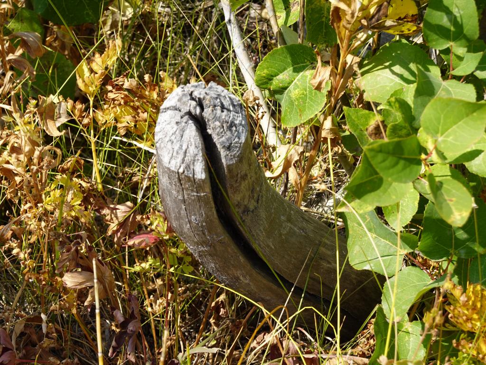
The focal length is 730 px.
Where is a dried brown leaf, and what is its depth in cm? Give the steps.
Pixel: (126, 329)
Edges: (113, 357), (135, 296)
Size in pixels = sqrt((135 - 113)**2 + (357 - 296)**2) = 65 px
Physical size ~ 8.2 cm
Distance from the camera = focal length * physical size / size in pixels = 730 * 8.2 / 65 = 92.1 cm
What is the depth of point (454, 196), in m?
0.703
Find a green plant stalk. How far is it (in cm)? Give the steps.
Pixel: (337, 248)
Edges: (327, 137), (339, 359)
Size in pixels = sqrt((339 - 327)**2 + (359 - 137)**2) = 222 px
Physical size ~ 26.3 cm
Distance from the camera = focal length * physical size / size in pixels = 730 * 26.3 / 222 = 86.5 cm
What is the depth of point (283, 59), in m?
0.936
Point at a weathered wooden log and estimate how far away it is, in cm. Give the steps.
Pixel: (246, 211)
Edges: (161, 108), (351, 334)
Size in pixels = sqrt((351 - 161)**2 + (334 - 108)**2) = 295 px
Physical size ~ 35.1 cm
Distance from the camera = focal length * physical size / size in pixels = 730 * 35.1 / 295 = 86.9 cm
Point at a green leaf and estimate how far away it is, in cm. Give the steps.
Pixel: (393, 70)
Edges: (361, 86), (425, 53)
Size in pixels = sqrt((425 - 361)**2 + (86 - 53)**2) = 72 px
Physical size ~ 8.7 cm
Distance from the camera = focal length * physical size / size in pixels = 730 * 8.7 / 72 = 88.2 cm
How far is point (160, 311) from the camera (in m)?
1.010
